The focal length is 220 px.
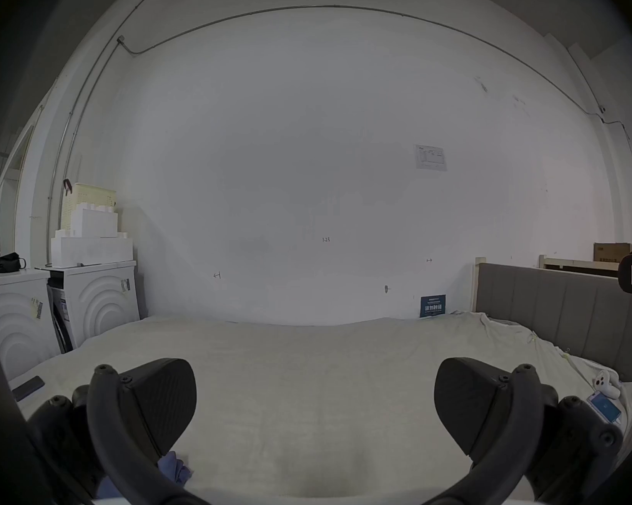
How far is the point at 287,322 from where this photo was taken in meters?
1.204

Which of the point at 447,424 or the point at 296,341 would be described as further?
the point at 296,341

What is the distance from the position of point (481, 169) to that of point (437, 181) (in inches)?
16.33

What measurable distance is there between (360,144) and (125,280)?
1.673 metres

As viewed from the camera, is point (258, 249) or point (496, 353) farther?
point (258, 249)

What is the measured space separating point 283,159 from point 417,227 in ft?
2.886

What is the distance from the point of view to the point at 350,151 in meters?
1.177

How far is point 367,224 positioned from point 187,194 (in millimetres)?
1126

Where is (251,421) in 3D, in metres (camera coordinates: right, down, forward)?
(-0.156, 0.408, 0.405)

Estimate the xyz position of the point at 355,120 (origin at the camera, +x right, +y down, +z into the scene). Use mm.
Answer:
(242, -814, 1169)

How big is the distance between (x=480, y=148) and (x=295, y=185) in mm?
1352

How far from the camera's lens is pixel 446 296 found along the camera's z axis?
1.187 m

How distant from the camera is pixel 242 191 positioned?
47.08 inches

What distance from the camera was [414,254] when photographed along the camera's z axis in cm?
118.9

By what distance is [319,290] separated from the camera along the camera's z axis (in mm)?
1201

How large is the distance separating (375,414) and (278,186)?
3.764 feet

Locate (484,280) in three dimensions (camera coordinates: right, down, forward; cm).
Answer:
(97.9, 16.5, 101.1)

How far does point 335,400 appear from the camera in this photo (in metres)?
0.501

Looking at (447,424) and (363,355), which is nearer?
(447,424)

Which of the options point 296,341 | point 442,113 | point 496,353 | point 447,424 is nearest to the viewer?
point 447,424

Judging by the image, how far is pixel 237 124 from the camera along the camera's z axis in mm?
1181

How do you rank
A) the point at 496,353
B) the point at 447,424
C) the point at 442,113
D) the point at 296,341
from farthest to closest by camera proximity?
the point at 442,113, the point at 296,341, the point at 496,353, the point at 447,424

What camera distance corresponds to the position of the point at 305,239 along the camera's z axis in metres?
1.197
